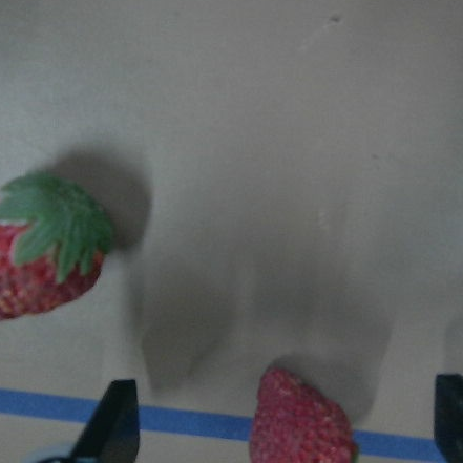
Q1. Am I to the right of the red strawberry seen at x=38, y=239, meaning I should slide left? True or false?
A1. True.

